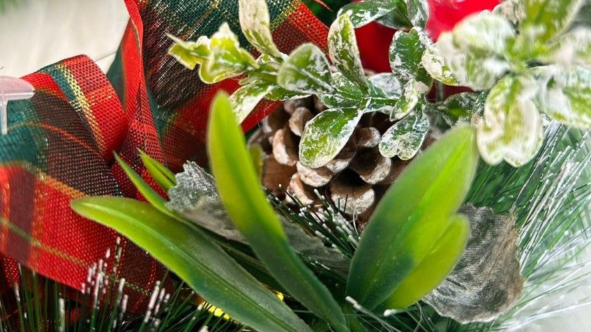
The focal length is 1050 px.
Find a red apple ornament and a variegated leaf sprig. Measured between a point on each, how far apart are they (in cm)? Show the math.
Red apple ornament: at (442, 0), depth ≈ 26.7 cm
Variegated leaf sprig: at (318, 79), depth ≈ 21.7 cm
Offset in the image plane ≈ 4.0 cm
Depth offset = 26.7 - 21.7 = 5.0 cm
Total distance = sqrt(offset in the image plane^2 + depth offset^2) = sqrt(4.0^2 + 5.0^2) = 6.4 cm
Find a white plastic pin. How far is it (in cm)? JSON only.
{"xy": [2, 94], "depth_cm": 22.7}
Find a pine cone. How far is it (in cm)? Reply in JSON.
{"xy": [336, 176], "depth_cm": 27.3}
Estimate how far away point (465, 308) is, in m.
0.223
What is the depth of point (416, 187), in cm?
20.7
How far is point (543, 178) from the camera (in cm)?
25.8
